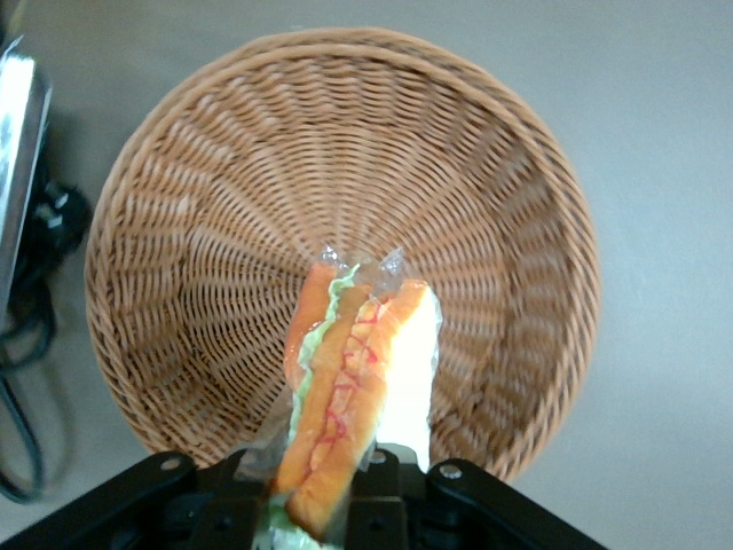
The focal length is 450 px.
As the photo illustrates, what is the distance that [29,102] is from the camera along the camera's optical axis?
22.4cm

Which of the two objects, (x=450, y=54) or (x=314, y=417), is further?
(x=450, y=54)

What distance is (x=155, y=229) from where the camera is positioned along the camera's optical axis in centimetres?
27.5

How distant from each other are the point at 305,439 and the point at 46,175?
0.882ft

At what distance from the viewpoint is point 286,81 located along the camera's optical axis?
25.4 centimetres

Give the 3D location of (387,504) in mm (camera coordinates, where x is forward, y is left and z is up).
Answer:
(92, -4, -46)

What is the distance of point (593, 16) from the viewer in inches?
11.21

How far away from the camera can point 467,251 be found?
0.932 feet

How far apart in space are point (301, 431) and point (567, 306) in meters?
0.184

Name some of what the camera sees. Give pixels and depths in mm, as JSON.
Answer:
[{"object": "basket", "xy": [219, 206], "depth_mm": 289}, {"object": "sandwich", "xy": [349, 391], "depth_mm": 131}]

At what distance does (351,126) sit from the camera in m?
0.281

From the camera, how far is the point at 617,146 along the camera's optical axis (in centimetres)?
29.2

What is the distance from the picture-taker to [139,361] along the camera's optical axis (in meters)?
0.270

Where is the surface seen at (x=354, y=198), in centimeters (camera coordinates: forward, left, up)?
(28.4, 1.0, 5.3)

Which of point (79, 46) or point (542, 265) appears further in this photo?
point (79, 46)

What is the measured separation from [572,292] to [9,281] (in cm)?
30.7

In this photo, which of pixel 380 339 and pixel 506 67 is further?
pixel 506 67

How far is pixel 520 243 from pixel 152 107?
0.258m
